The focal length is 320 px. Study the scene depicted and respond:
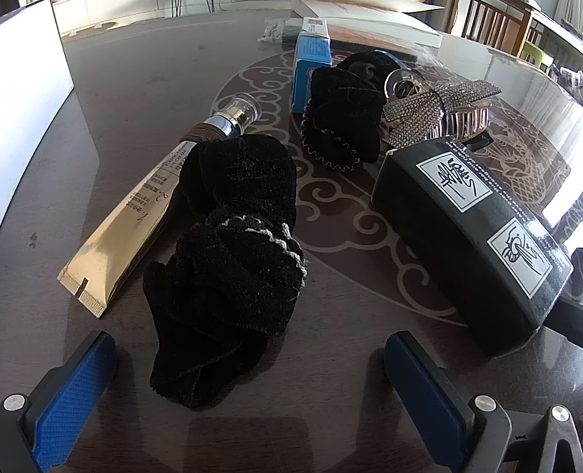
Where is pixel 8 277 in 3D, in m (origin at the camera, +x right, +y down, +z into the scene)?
(-0.143, 0.020, 0.114)

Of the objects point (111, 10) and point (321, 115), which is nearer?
point (321, 115)

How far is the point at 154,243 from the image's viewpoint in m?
0.136

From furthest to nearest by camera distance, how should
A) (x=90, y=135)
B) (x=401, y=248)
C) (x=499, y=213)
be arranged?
(x=90, y=135) → (x=401, y=248) → (x=499, y=213)

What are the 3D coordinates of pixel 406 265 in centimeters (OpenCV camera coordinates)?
(5.5, 1.3, 14.3)

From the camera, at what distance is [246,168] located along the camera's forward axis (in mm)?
117

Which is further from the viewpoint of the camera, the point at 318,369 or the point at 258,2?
the point at 258,2

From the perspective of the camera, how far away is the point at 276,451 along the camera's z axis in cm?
9.2

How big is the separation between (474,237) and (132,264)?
0.140 meters

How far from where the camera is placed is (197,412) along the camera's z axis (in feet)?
0.315

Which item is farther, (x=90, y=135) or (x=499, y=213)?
(x=90, y=135)

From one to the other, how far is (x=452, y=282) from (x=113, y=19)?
9.726ft

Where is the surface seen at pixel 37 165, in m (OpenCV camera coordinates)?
(-0.172, -0.052, 0.164)

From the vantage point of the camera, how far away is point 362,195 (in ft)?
0.550

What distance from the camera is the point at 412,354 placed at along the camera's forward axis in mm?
95

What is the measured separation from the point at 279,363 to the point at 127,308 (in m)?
0.065

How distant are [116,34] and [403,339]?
19.39 inches

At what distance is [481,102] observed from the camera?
160 mm

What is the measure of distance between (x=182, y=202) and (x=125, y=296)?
0.053 metres

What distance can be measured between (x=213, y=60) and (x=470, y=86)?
22.7cm

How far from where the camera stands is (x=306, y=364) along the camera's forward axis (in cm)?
11.2

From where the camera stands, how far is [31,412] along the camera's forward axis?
51 mm

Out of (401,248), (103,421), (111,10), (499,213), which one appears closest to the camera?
(103,421)
